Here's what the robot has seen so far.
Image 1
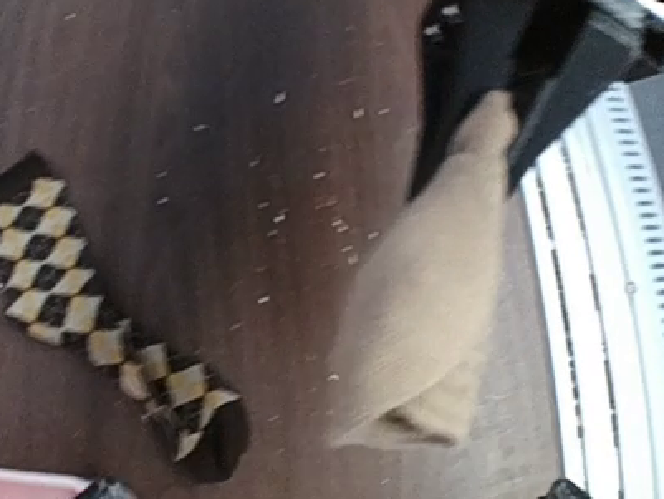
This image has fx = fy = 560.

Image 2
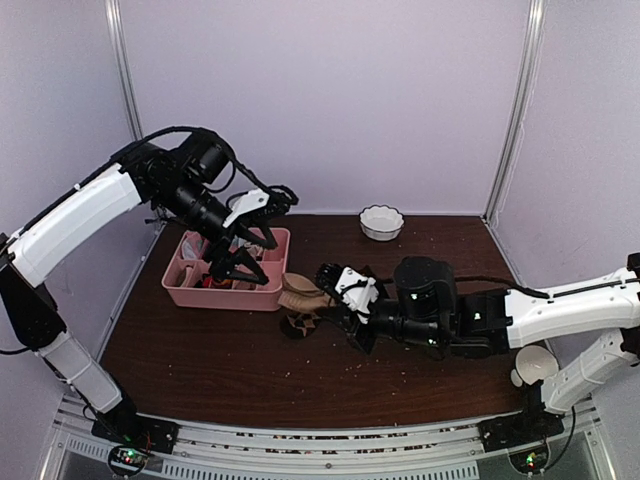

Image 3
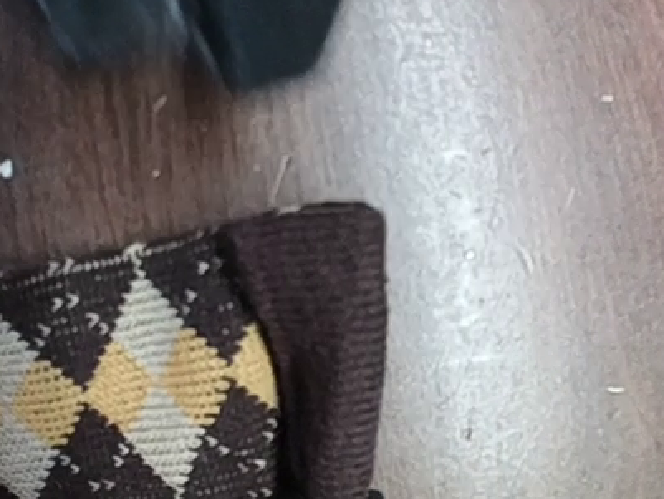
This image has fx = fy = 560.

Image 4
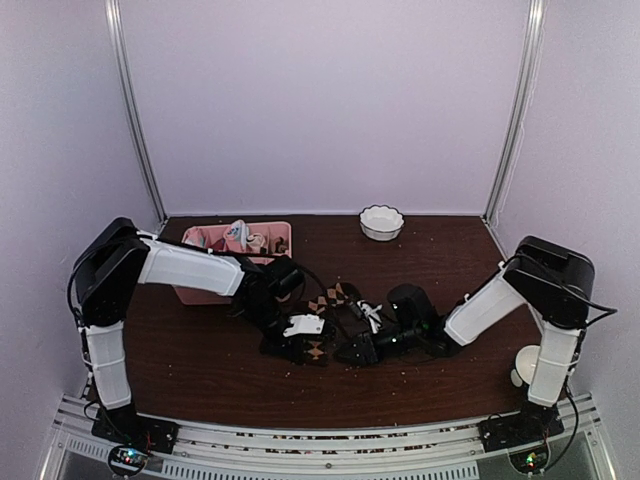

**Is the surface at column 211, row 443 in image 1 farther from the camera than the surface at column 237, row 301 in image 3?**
yes

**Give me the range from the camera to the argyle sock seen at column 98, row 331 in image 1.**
0.35 meters

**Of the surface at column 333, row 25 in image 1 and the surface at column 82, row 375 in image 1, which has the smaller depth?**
the surface at column 82, row 375 in image 1

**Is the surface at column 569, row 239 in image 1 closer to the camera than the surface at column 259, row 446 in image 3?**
no

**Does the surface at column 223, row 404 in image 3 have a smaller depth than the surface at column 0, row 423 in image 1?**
yes

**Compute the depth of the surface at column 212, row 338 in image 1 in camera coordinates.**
0.38 meters

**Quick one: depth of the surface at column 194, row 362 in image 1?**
0.37 meters

